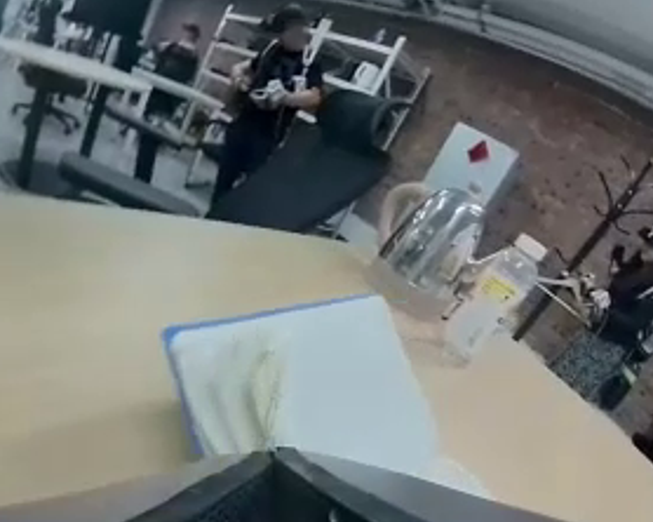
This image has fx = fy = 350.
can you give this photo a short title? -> open notebook on a workshop table
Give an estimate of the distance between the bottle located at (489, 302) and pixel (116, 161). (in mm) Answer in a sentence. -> The vector from the bottle located at (489, 302) to pixel (116, 161) has a length of 2950mm.
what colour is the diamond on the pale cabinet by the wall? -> the diamond is red.
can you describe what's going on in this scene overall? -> it's a tilted view across a light wooden table with an open book, a clear pitcher-like container and a bottle on it. behind it, a person in dark clothes stands holding something near a white ladder-like frame, with more furniture around the room. a brick wall runs along the back.
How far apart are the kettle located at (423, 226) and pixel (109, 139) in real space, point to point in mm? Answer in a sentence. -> A string stretched from the kettle located at (423, 226) to pixel (109, 139) would measure 3286mm.
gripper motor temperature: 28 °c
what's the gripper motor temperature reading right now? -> the gripper motor is reading 28 °c.
